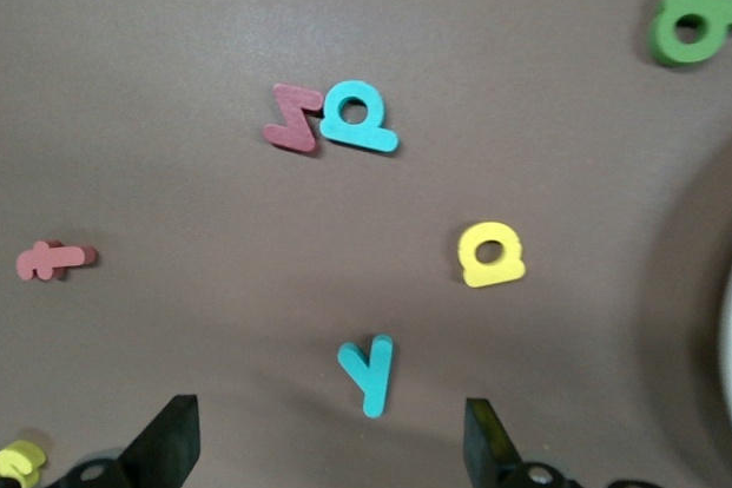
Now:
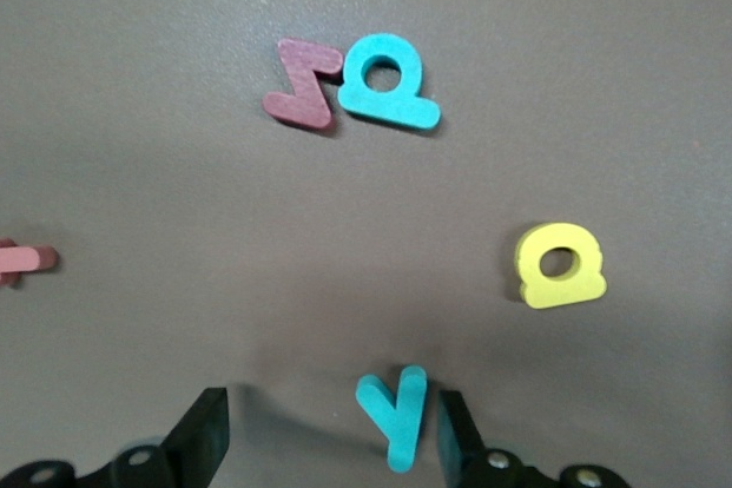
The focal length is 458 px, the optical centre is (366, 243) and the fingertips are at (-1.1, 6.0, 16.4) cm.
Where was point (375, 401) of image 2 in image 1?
[353, 362]
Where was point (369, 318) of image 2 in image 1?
[347, 298]
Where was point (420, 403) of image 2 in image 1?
[387, 362]
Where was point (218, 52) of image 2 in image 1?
[226, 92]
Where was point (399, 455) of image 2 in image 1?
[372, 404]
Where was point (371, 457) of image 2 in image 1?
[351, 407]
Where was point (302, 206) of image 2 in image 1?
[293, 212]
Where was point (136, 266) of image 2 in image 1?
[161, 261]
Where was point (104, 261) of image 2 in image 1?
[135, 257]
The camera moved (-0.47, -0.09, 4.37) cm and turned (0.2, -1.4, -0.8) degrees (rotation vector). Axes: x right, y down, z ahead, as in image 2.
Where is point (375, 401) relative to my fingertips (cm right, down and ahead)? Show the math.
Match in image 1: (353, 362)
Lens distortion: small
Without the rotation = (353, 362) rotated by (-0.2, 1.4, 0.8) degrees = (363, 364)
Parallax in y = 364 - 401 = -37 px
Pixels from centre = 364 - 243 = 121 px
Depth = (focal length * move down - pixels from centre * move ahead) / parallax = (458 * (-0.09) - 121 * 4.37) / (-37) = (-41.22 - 528.77) / (-37) = -569.99 / (-37) = 15.4 cm
Right of the camera = (x - centre x) * depth / focal length = (375 - 366) * 15.4 / 458 = 0.3 cm
Down from the camera = (y - centre y) * depth / focal length = (401 - 243) * 15.4 / 458 = 5.3 cm
From the fingertips = (right, down, depth) - fingertips = (0.3, 5.3, 15.4) - (-1.1, 6.0, 16.4) = (1.4, -0.7, -1.0) cm
Is that point where the fingertips would close? yes
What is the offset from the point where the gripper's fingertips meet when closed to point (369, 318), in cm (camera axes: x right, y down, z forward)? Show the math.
Match in image 1: (347, 298)
Lens distortion: small
Without the rotation = (347, 298) rotated by (-0.2, 1.4, 0.8) degrees = (357, 299)
Parallax in y = 299 - 318 = -19 px
Pixels from centre = 299 - 243 = 56 px
Depth = (focal length * move down - pixels from centre * move ahead) / parallax = (458 * (-0.09) - 56 * 4.37) / (-19) = (-41.22 - 244.72) / (-19) = -285.94 / (-19) = 15.0 cm
Right of the camera = (x - centre x) * depth / focal length = (369 - 366) * 15.0 / 458 = 0.1 cm
Down from the camera = (y - centre y) * depth / focal length = (318 - 243) * 15.0 / 458 = 2.5 cm
From the fingertips = (right, down, depth) - fingertips = (0.1, 2.5, 15.0) - (-1.1, 6.0, 16.4) = (1.2, -3.5, -1.4) cm
Is that point where the fingertips would close? no
